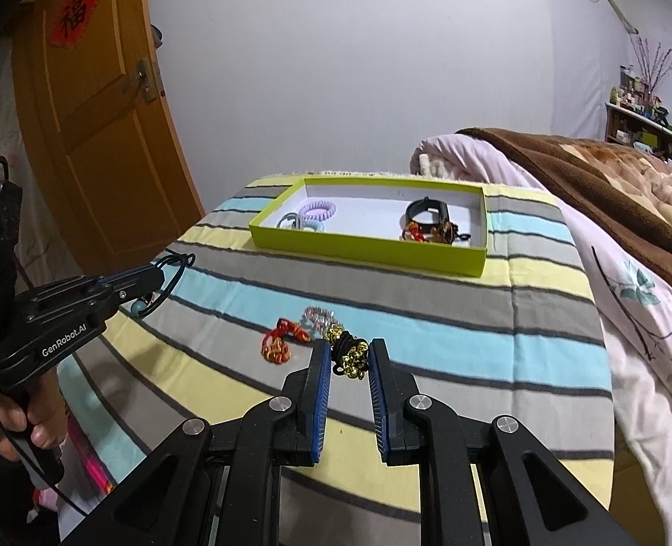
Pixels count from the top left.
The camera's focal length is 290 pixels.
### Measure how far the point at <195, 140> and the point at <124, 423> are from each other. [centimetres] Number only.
137.6

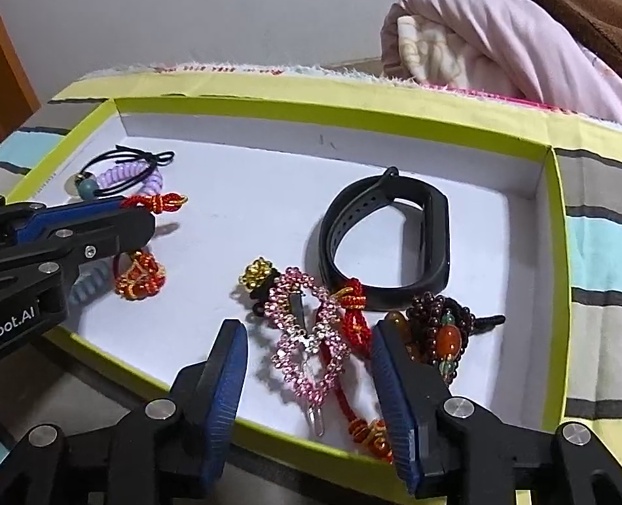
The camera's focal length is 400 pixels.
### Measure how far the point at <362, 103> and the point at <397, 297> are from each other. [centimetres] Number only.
15.6

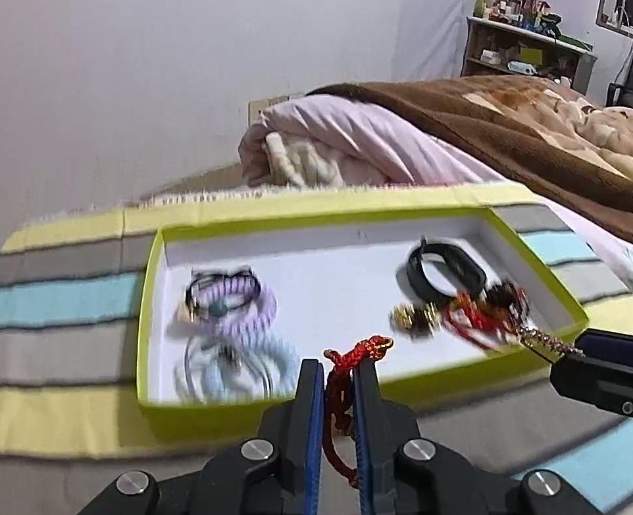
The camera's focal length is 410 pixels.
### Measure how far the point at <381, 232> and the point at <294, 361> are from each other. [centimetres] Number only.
14.7

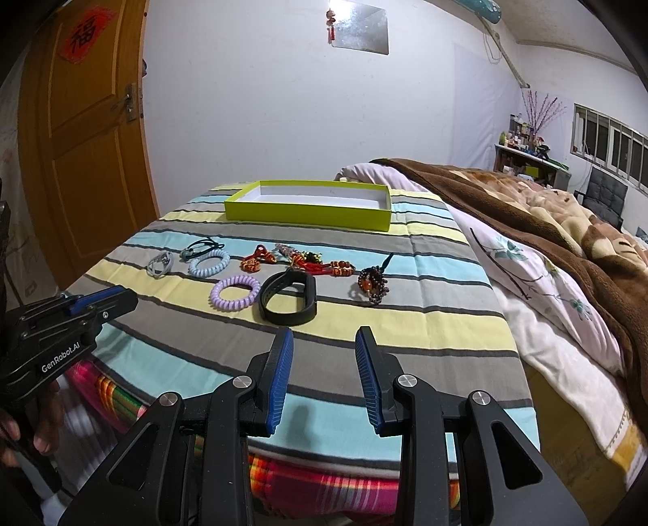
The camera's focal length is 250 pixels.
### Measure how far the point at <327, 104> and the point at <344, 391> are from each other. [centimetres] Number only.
153.5

